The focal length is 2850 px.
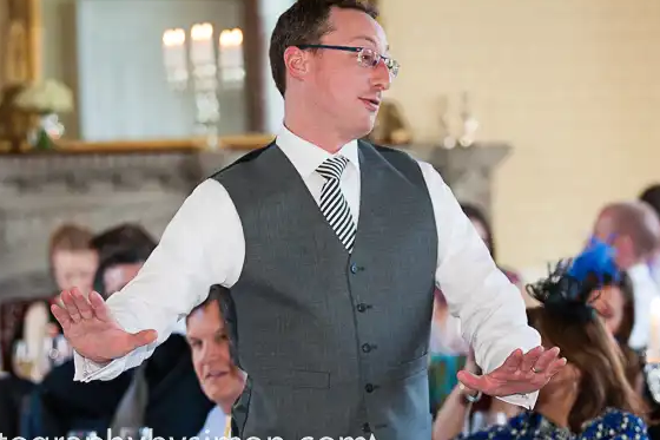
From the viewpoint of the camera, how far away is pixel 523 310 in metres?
4.52

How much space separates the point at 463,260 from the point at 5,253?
356 inches

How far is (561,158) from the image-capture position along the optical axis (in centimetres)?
1511

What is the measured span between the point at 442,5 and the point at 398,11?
26cm

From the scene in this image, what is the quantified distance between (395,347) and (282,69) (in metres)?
0.58

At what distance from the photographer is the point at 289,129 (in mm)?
4710

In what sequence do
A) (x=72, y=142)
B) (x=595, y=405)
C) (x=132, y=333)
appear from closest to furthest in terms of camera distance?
1. (x=132, y=333)
2. (x=595, y=405)
3. (x=72, y=142)

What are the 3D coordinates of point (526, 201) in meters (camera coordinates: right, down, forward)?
(1.04, -0.10, 15.05)

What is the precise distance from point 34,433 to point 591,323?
1.63 metres

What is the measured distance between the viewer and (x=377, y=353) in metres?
4.45

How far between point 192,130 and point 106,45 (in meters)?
0.60

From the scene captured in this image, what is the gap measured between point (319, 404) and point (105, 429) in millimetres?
3458

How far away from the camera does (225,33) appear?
1412cm

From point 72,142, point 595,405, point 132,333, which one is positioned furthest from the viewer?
point 72,142

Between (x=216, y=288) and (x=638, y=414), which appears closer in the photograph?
(x=216, y=288)

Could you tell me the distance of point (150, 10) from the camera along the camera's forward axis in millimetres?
13989

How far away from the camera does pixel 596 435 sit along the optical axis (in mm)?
6041

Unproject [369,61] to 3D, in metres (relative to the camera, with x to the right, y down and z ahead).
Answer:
(0.06, -0.25, 4.59)

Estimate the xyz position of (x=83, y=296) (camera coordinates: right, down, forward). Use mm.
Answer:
(-346, 107, 3995)

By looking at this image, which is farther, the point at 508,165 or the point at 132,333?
the point at 508,165

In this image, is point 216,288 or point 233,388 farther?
point 233,388

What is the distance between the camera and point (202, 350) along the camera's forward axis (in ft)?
22.5

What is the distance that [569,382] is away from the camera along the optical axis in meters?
6.26
